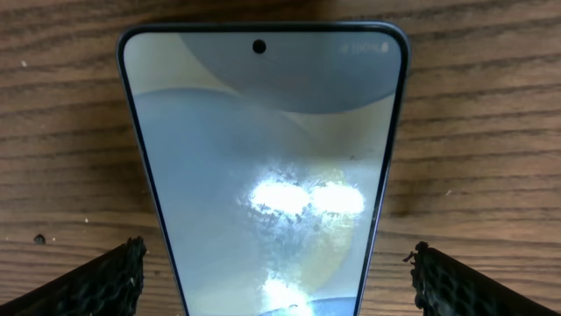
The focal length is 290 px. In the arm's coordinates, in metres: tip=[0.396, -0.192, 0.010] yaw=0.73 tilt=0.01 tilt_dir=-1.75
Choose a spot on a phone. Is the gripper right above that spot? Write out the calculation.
Phone: at (266, 100)
Going straight down, the gripper lands at: (278, 241)
Gap right in the picture ≈ -0.004 m
Gap up in the picture ≈ 0.052 m
Picture right, in the arm's axes = (cos(yaw), sin(yaw)) = (cos(0.73), sin(0.73)) = (0.745, 0.667)
Picture up, in the arm's axes = (-sin(yaw), cos(yaw)) = (-0.667, 0.745)
Move = gap right × picture right + gap up × picture up = -0.004 × (0.745, 0.667) + 0.052 × (-0.667, 0.745) = (-0.038, 0.036) m
New position = tip + move = (0.396, -0.192) + (-0.038, 0.036) = (0.358, -0.156) m
Length of the move = √((-0.038)² + 0.036²) = 0.052 m
Lined up (within 0.02 m)? 0.052 ≥ 0.02, so no
